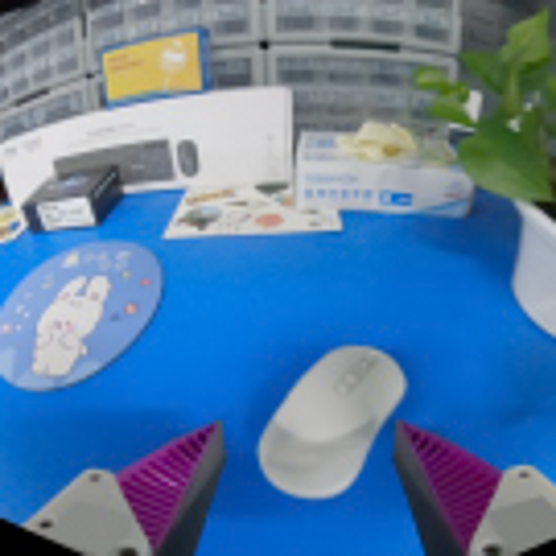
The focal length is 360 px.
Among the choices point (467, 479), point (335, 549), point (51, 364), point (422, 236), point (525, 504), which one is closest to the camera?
point (525, 504)

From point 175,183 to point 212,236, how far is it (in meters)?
0.155

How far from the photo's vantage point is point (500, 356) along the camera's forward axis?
0.826 ft

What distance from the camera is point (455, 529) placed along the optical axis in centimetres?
6.7

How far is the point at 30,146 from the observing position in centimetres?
46.4

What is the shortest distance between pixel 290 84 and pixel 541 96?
13.48 inches

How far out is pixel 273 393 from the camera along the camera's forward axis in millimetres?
246

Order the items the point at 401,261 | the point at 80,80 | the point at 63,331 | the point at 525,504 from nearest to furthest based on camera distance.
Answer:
the point at 525,504 → the point at 63,331 → the point at 401,261 → the point at 80,80

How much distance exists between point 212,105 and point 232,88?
0.068 m

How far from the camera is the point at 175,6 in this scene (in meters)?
0.386

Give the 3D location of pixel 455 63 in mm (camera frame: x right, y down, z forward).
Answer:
(254, -320, 413)

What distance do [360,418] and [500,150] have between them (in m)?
0.208

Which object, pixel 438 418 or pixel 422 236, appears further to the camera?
pixel 422 236

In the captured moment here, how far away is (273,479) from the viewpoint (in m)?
0.186

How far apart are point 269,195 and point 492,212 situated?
0.313 meters

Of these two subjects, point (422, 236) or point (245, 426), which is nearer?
point (245, 426)

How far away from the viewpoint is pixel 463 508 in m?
0.076

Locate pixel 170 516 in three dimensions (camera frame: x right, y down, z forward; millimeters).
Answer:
(-32, 67, 82)

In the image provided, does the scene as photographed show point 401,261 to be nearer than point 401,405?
No

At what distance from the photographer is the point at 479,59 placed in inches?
9.82

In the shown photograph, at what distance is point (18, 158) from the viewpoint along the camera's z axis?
0.477 metres

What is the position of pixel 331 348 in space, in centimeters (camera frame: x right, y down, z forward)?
(4.1, 5.4, 27.5)

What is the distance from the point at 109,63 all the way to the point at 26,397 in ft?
1.377
